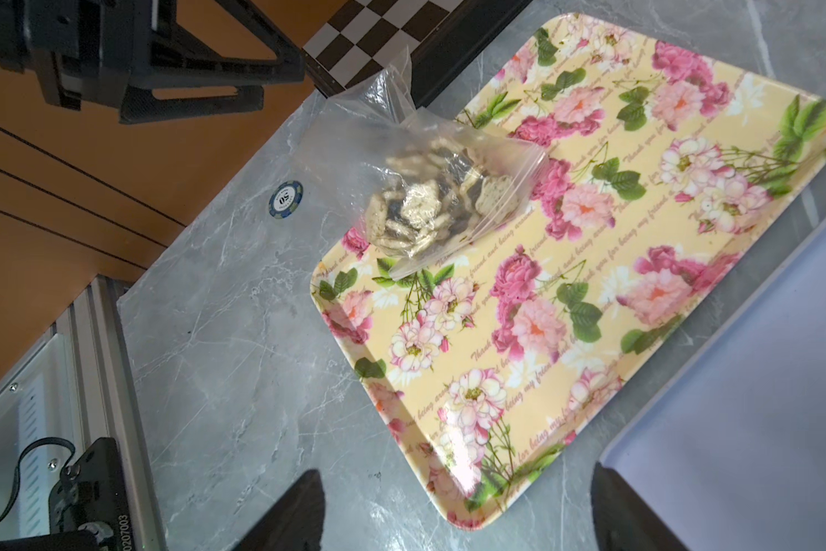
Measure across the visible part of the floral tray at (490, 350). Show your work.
Real size ≈ 29.6 cm
Edges: (382, 418), (718, 62)
Size in the image = √((718 - 382)² + (418 - 62)²) = 490 px
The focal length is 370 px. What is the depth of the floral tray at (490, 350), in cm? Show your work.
Distance = focal length · real size / size in the image = 370 · 29.6 / 490 = 22.4 cm
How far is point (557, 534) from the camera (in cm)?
19.0
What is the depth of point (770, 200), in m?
0.201
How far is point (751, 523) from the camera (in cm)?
16.3
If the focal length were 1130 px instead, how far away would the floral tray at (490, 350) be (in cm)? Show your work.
Distance = focal length · real size / size in the image = 1130 · 29.6 / 490 = 68.3 cm
